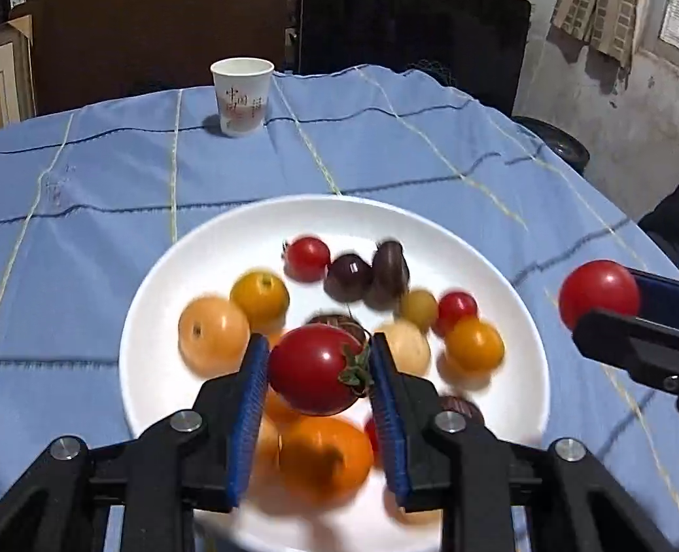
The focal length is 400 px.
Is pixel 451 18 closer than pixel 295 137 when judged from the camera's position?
No

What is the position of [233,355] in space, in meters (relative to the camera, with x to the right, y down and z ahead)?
(-0.057, 0.044, 0.212)

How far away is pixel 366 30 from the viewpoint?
114.2 cm

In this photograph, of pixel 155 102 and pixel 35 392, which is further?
pixel 155 102

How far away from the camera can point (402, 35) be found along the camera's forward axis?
1195 mm

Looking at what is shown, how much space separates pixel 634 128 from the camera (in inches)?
44.55

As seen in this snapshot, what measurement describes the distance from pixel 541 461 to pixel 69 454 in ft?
0.321

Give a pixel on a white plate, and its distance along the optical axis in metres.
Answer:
[205,248], 0.265 metres

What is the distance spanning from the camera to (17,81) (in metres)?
0.796

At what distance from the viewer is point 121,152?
1.292 ft

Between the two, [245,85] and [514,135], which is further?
[514,135]

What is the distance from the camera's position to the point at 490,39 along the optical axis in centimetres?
133.8

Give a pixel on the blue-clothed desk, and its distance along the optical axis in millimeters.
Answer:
[61,222], 304 millimeters

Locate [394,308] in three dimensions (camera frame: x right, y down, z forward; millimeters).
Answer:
(39, 23, 282)

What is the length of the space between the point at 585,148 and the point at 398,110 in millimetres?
1241

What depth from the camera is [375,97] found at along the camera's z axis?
1.842ft

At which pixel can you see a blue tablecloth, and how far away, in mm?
(61, 183), 342 mm

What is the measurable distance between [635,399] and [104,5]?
4.644ft

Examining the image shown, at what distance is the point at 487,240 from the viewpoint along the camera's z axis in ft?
1.171

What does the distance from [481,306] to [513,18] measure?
1605 mm
